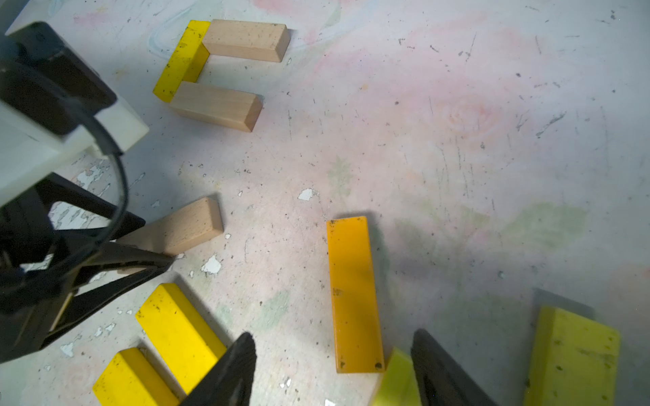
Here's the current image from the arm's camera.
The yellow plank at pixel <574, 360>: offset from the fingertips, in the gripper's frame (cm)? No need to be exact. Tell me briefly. Go 13 centimeters right, 3 centimeters down and 1 centimeter forward.
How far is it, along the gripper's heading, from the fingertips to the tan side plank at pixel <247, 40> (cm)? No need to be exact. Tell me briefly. Approximately 21 centimeters.
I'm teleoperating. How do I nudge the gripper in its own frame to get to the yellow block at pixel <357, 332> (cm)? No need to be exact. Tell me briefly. It's 2 centimeters right, 4 centimeters down and 3 centimeters forward.
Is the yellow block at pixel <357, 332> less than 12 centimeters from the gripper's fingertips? Yes
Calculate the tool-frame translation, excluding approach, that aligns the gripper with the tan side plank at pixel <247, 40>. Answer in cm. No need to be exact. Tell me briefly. Go 8 centimeters left and 13 centimeters up.
